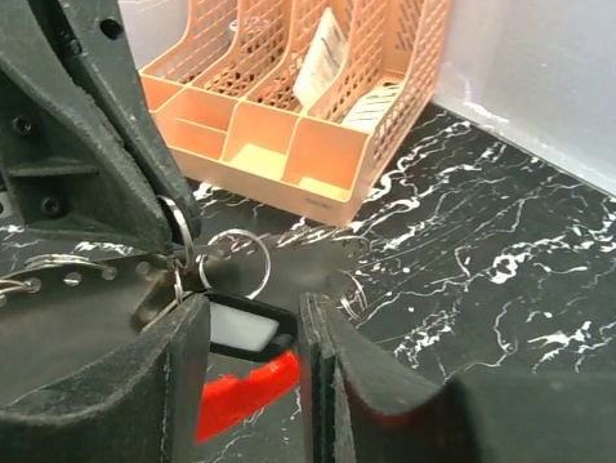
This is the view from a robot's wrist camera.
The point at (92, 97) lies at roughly 15.4 centimetres from the camera.
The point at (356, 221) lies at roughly 57.1 centimetres from the camera.
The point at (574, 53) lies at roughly 58.4 centimetres from the camera.
